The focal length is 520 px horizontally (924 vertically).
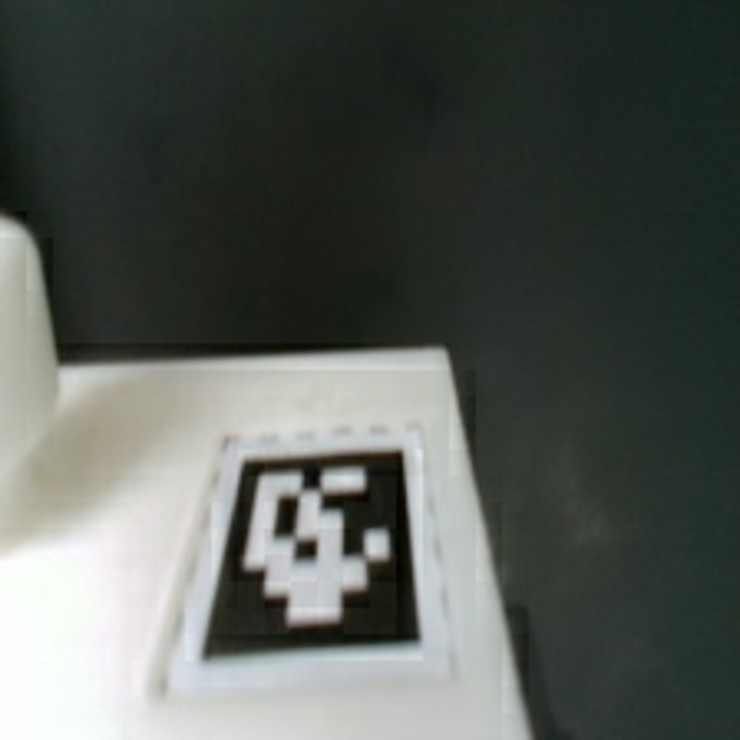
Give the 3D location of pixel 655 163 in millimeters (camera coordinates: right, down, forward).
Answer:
(67, -27, 125)

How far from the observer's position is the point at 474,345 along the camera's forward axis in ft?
0.447

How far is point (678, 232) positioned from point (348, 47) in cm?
8.4

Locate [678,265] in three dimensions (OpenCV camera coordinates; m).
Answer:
(0.076, -0.014, 0.131)

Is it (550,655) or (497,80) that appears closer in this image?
(497,80)

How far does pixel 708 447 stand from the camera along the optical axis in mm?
141

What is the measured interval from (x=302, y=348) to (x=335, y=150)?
0.101 feet

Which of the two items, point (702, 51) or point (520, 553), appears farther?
point (520, 553)

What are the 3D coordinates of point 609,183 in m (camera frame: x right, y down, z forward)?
(0.057, -0.025, 0.126)

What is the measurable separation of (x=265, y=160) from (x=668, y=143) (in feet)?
0.316

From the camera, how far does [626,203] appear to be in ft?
0.418

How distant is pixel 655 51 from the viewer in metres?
0.120

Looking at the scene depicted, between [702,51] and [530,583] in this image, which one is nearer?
[702,51]

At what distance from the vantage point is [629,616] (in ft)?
0.504

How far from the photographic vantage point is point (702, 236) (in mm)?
129

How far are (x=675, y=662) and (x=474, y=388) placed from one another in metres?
0.081

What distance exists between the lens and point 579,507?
0.146 m

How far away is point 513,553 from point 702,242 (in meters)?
0.066

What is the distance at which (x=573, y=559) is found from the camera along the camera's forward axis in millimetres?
150

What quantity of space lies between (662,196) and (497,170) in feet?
0.132

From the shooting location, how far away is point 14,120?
12.6 centimetres
